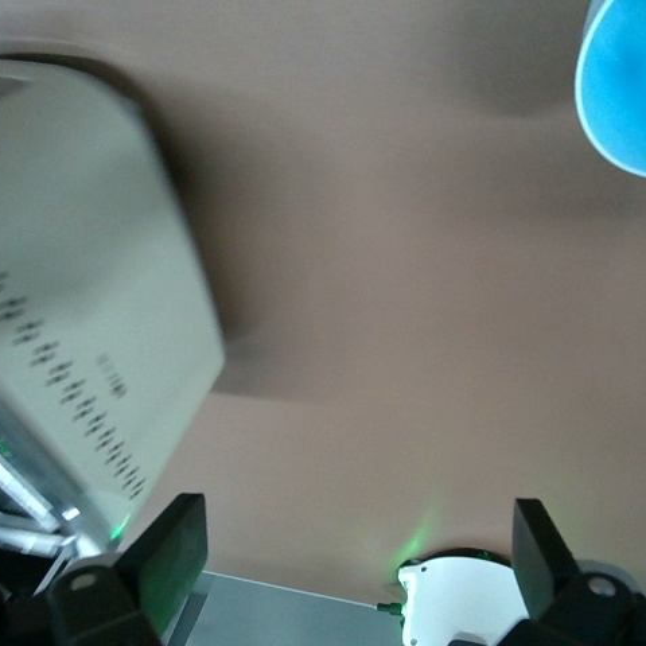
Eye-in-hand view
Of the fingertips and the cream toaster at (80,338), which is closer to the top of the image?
The cream toaster at (80,338).
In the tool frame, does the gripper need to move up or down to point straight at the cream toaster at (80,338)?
Up.
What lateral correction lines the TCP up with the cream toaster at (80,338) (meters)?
Left: 0.143 meters.
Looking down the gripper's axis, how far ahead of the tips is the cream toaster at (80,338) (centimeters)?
9.4 centimeters.
